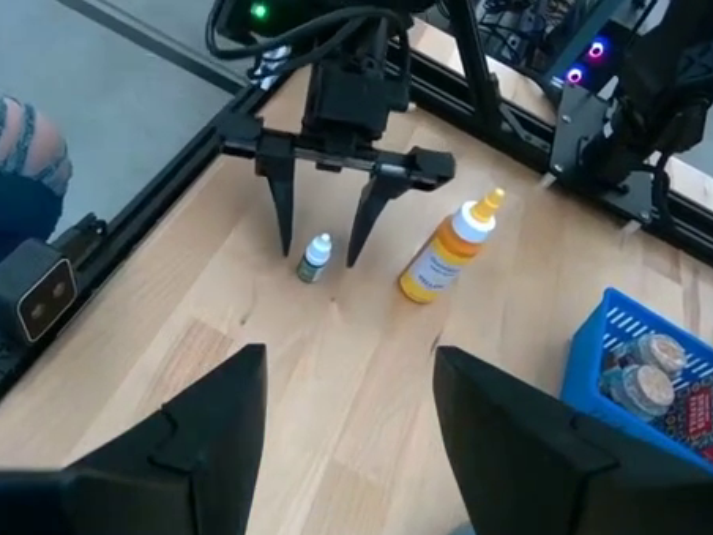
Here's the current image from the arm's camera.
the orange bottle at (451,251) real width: 3cm.
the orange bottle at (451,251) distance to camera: 37cm.
